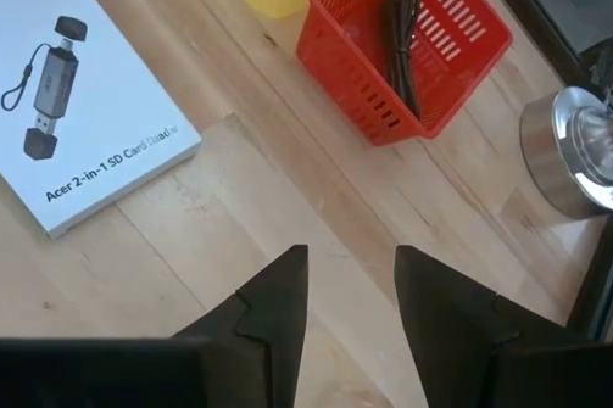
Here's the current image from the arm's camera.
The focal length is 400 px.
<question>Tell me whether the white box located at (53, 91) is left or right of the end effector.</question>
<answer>Left</answer>
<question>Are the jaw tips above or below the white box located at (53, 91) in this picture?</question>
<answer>Below</answer>
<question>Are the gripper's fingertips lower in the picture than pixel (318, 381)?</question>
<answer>No</answer>
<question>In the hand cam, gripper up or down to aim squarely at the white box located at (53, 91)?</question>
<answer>Up</answer>
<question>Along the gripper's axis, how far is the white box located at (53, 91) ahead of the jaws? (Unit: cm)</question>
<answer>9.2 cm</answer>
